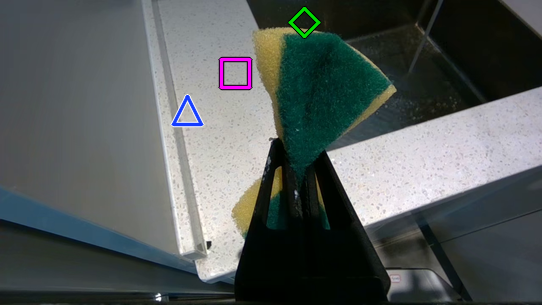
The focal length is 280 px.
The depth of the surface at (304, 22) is 25.4 inches.
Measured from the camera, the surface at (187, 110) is 15.1 inches away.
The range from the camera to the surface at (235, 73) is 16.4 inches.
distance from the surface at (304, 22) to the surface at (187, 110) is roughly 16.3 inches
